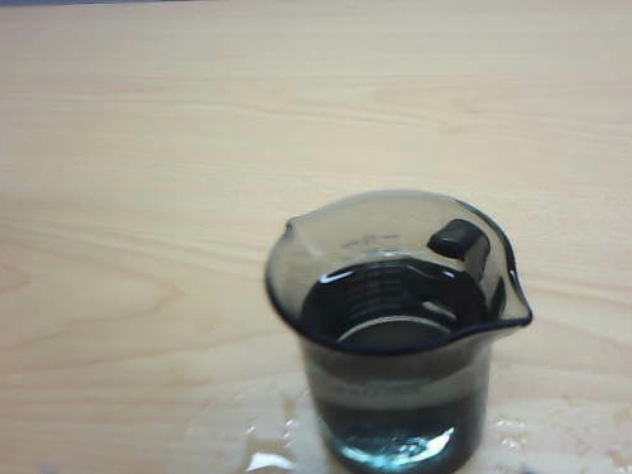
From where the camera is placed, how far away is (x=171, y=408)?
7.40 inches

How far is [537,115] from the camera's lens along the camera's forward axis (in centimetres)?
30.9

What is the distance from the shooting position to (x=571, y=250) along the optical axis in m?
0.221

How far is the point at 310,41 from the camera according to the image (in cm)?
44.4

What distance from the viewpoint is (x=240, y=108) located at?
1.202ft

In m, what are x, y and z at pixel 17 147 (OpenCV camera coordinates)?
(-0.180, -0.054, 0.361)

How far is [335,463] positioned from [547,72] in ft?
0.933

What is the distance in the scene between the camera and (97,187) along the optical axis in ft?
1.013

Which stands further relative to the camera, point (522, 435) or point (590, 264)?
point (590, 264)

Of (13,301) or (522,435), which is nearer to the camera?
(522,435)

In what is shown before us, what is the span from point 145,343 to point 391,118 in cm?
19.0

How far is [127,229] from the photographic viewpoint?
275mm

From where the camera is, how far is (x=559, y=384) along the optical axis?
0.174m

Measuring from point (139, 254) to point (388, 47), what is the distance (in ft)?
0.817

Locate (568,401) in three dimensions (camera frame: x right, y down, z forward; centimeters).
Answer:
(7.6, 5.0, 16.9)

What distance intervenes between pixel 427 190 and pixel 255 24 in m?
0.289

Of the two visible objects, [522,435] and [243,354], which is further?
[243,354]

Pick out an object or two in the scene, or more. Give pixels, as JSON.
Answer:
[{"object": "rum", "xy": [393, 307]}]
